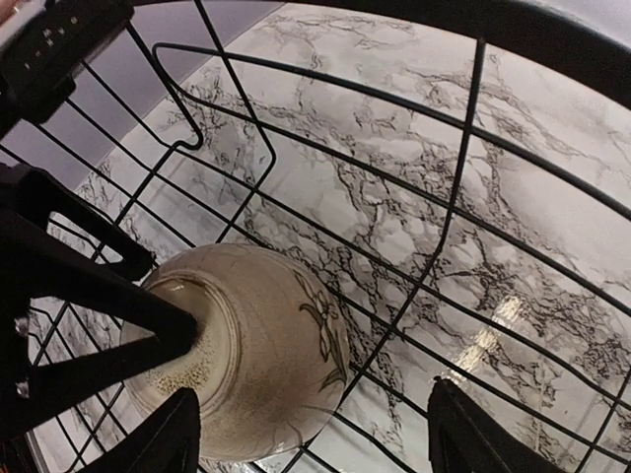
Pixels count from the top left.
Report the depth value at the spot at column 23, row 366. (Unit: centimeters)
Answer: 7.1 cm
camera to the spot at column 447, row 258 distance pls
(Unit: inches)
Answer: 7.4 in
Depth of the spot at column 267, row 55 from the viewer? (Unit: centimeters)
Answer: 30.9 cm
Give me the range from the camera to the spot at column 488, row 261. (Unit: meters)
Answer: 0.181 m
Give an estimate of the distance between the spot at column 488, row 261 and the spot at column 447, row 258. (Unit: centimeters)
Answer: 2.6 cm
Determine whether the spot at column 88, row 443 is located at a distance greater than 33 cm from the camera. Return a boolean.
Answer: false
